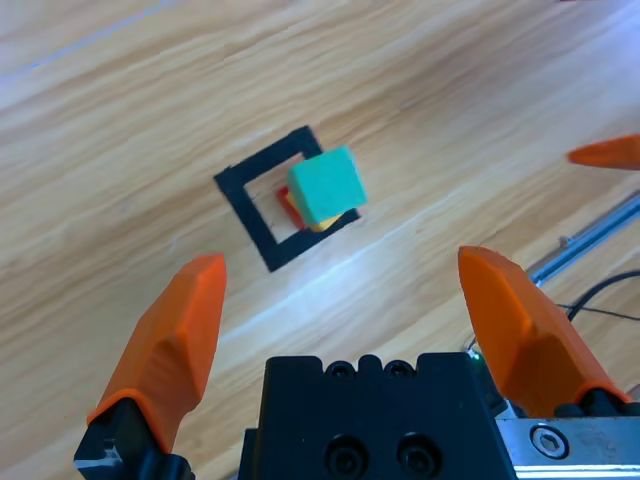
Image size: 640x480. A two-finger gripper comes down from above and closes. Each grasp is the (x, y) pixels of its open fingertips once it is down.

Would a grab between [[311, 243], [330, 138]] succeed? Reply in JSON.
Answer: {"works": true}

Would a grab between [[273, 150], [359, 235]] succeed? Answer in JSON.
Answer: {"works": true}

